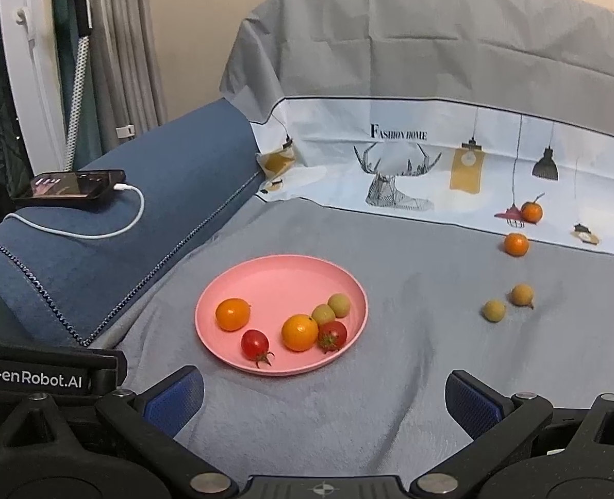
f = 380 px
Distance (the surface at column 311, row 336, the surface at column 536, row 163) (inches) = 23.4
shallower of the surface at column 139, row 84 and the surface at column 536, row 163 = surface at column 536, row 163
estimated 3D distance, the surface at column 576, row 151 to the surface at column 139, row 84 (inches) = 44.8
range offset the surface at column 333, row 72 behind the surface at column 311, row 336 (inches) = 13.0
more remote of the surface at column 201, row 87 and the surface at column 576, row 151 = surface at column 201, row 87
